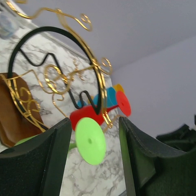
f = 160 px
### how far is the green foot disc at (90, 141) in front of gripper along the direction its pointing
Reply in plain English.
Moving straight along its axis, the tool tip reaches the level of the green foot disc at (90, 141) after 3.1 cm.

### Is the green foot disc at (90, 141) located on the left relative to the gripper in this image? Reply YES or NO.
YES

